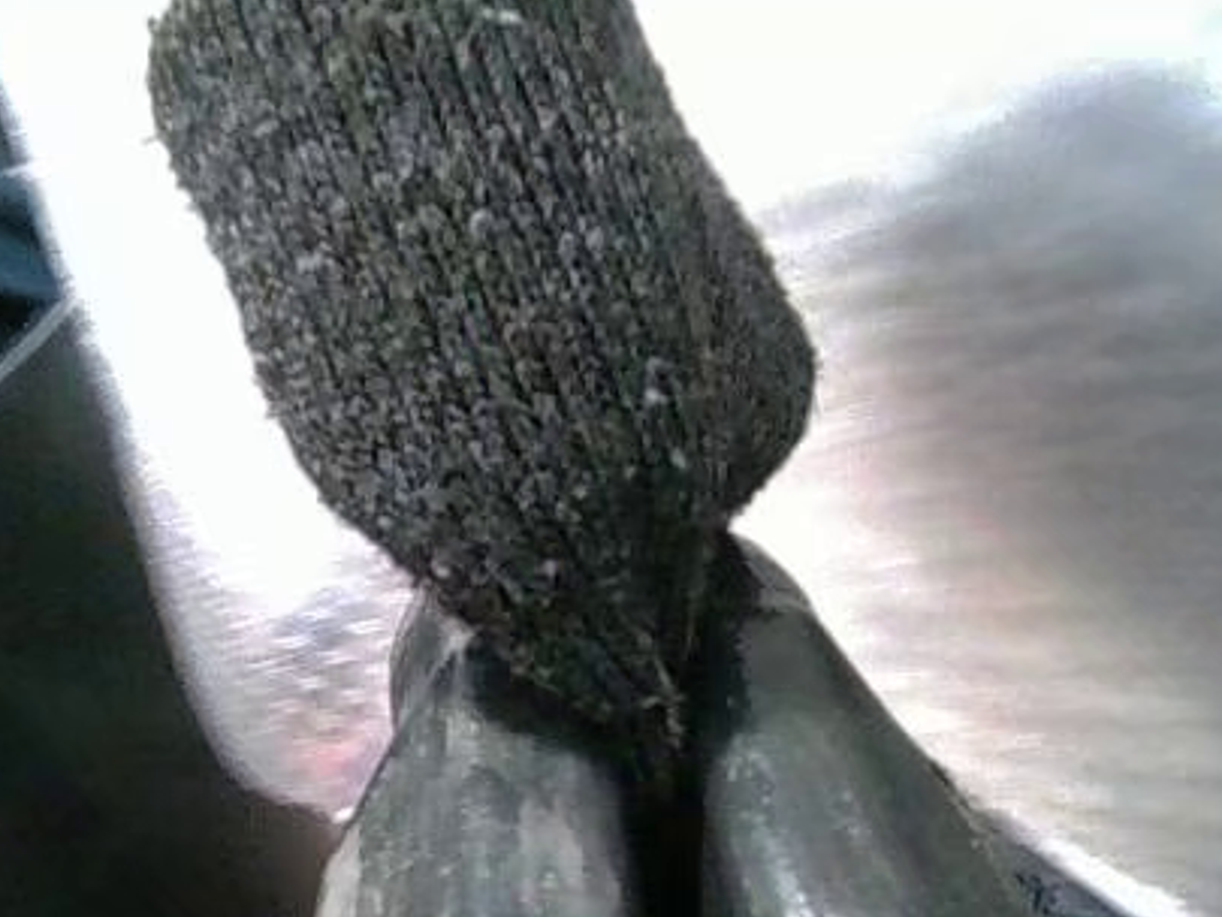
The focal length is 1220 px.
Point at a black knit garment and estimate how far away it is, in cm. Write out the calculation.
Pixel: (526, 336)
Edges: (287, 430), (731, 206)
Size in the image = sqrt((731 - 287)**2 + (430 - 206)**2) = 497 px
Physical size ~ 2.7 cm
Distance from the camera = focal length * physical size / size in the image = 1220 * 2.7 / 497 = 6.6 cm
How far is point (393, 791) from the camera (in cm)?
6.3
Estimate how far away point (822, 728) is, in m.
0.063
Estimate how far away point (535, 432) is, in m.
0.061
